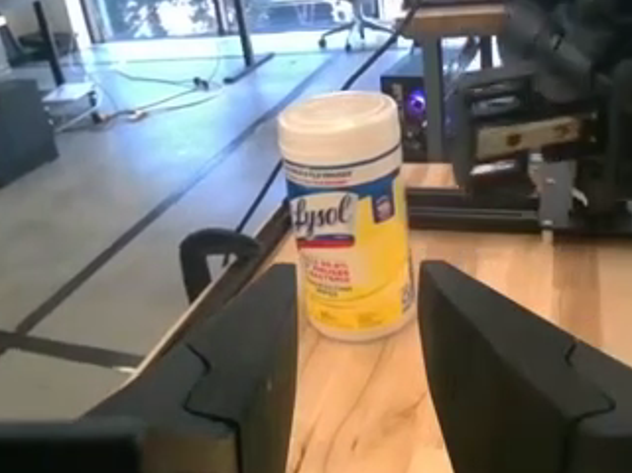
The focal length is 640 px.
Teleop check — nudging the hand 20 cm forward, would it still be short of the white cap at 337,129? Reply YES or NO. YES.
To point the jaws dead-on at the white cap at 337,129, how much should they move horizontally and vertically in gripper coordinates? Right by 1.4 cm and down by 9.1 cm.
